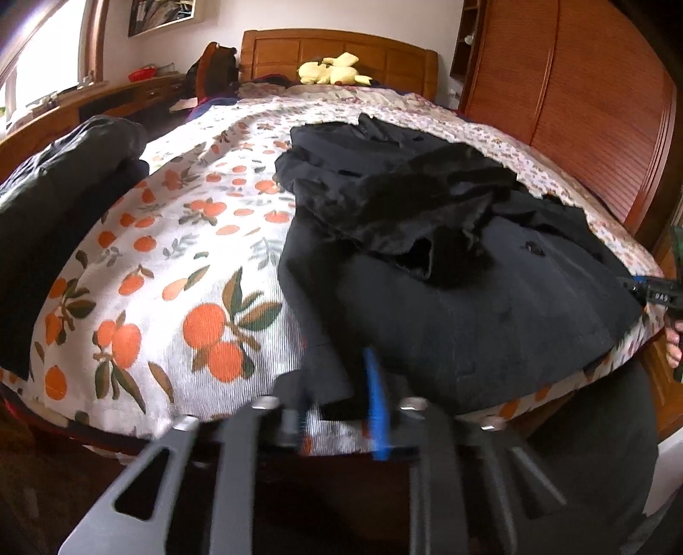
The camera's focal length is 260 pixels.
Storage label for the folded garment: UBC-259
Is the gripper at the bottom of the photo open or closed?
It looks open
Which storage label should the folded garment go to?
UBC-259
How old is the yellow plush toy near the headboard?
Can't tell from the photo
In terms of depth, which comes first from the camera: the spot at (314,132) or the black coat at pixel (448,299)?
the black coat at pixel (448,299)
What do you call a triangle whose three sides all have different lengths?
It is called a scalene triangle.
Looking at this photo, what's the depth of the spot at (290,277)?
13.3 centimetres
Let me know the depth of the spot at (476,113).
129.5 centimetres
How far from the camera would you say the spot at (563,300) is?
16.4 centimetres
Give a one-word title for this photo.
Bedroom
